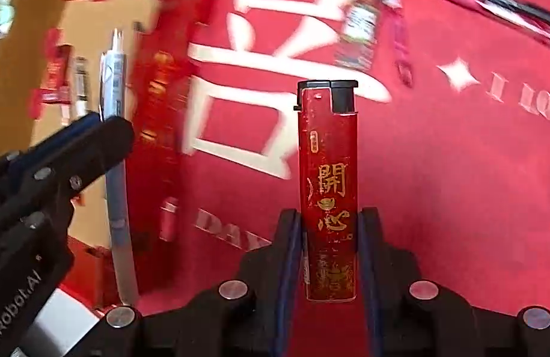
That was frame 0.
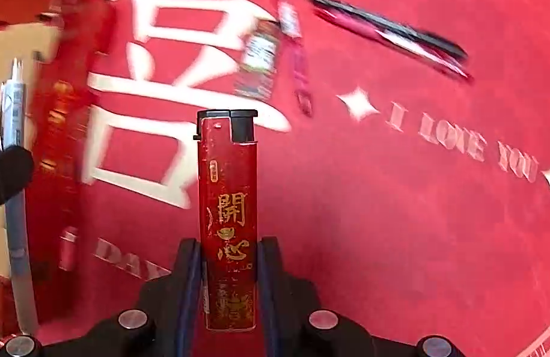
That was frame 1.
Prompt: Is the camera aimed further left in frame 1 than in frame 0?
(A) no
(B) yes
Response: A

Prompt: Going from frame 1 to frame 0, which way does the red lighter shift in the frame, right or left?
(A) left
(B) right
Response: B

